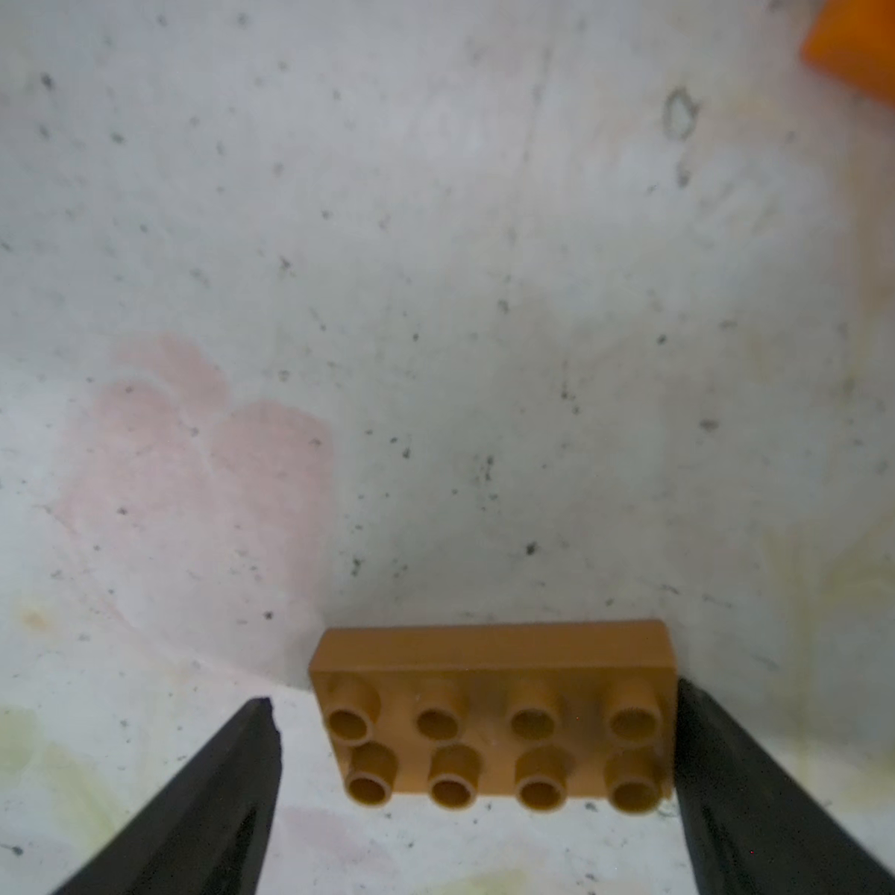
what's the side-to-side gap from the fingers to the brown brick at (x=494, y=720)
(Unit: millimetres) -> right 4 mm
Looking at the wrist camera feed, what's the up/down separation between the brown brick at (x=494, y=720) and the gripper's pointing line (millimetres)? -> up 4 mm
